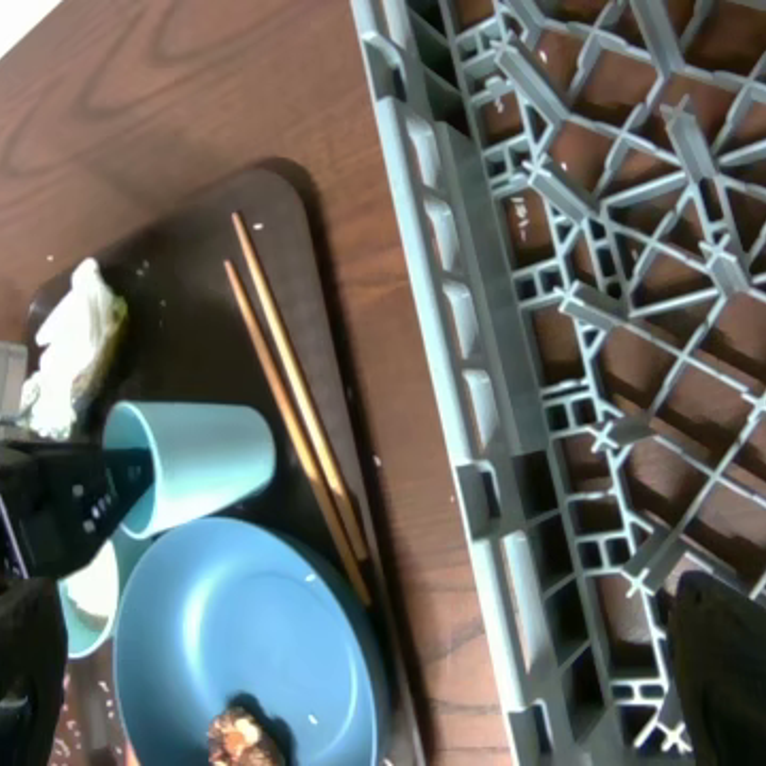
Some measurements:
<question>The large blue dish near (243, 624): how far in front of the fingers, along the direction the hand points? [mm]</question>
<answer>About 272 millimeters, forward only.</answer>
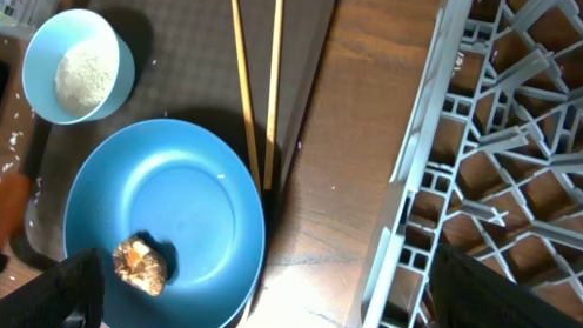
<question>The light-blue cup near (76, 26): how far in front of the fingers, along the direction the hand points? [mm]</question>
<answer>About 350 millimeters, forward only.</answer>
